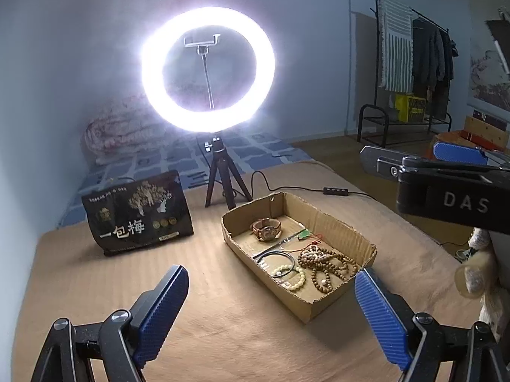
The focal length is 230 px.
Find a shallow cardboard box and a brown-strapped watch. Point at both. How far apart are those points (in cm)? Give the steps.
Shallow cardboard box: at (344, 232), depth ≈ 41.9 cm
Brown-strapped watch: at (266, 229), depth ≈ 45.9 cm
Gap in the image plane ≈ 14.8 cm
Depth gap = 45.9 - 41.9 = 4.0 cm
Distance = sqrt(gap in the image plane^2 + depth gap^2) = sqrt(14.8^2 + 4.0^2) = 15.3 cm
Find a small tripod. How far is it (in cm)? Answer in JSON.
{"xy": [227, 187], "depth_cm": 51.6}
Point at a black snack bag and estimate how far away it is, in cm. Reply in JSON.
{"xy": [139, 214], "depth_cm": 44.8}
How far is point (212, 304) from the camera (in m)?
0.35
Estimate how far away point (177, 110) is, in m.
0.40
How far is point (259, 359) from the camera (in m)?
0.27
